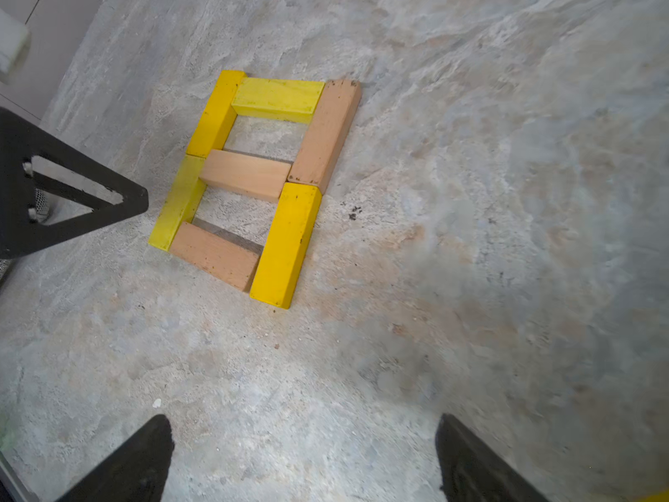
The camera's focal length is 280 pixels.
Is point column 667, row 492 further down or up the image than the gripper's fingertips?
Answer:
down
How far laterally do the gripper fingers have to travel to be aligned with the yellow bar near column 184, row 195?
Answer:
left: 11.2 cm
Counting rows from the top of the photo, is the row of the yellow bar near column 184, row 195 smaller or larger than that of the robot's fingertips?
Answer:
smaller
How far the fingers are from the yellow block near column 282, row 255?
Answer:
13.4 cm
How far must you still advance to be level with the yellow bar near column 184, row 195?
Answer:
20.5 cm
